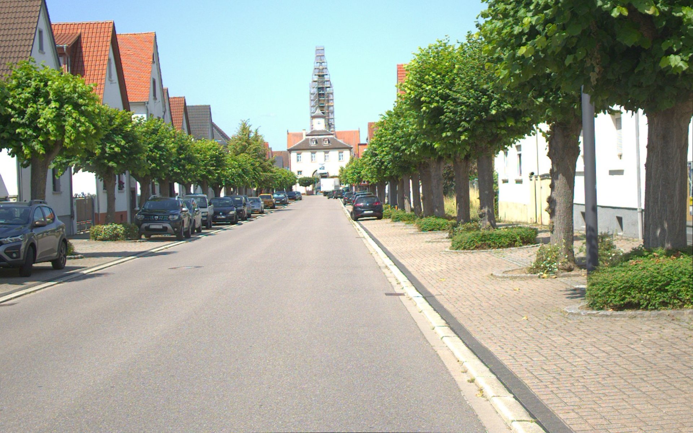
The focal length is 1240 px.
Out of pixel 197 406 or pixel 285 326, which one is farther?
pixel 285 326

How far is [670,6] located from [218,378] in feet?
19.4

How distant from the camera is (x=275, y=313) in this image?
50.9 ft

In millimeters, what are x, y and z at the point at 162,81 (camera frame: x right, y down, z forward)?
(-11422, -8179, 77737)

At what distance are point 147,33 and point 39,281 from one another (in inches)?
2264

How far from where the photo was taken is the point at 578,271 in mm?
20183

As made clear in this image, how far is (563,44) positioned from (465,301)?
181 inches

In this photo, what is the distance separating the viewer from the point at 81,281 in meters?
22.9

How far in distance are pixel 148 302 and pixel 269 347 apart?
5.73 meters

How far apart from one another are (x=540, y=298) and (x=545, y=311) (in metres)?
1.50

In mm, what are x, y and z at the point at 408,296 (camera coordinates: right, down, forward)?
(941, 1225, 18086)

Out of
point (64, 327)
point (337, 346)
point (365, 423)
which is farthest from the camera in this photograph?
point (64, 327)

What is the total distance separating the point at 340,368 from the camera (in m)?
10.8

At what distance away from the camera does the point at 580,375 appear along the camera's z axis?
9.75 meters

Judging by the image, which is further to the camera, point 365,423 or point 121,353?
point 121,353

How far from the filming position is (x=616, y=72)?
45.7 ft

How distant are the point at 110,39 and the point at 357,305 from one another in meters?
47.7

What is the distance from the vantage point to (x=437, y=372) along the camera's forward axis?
10515 millimetres

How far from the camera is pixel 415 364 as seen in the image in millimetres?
11073

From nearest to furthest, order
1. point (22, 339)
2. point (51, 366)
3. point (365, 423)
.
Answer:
point (365, 423), point (51, 366), point (22, 339)

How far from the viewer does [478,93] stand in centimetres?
2791

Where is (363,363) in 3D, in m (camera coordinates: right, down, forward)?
(0.17, 1.35, 11.09)

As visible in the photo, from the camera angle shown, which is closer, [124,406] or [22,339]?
[124,406]
